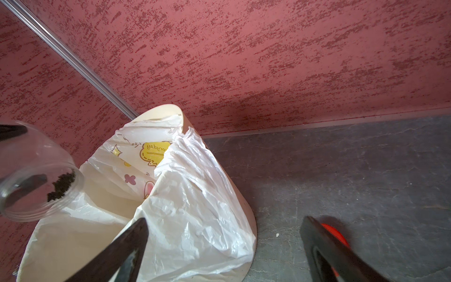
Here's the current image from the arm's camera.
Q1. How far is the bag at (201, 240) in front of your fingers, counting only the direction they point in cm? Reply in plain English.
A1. Roughly 4 cm.

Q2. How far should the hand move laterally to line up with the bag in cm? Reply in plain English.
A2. 2 cm left, roughly.

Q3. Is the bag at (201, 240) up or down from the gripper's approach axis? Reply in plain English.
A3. Move the gripper down.

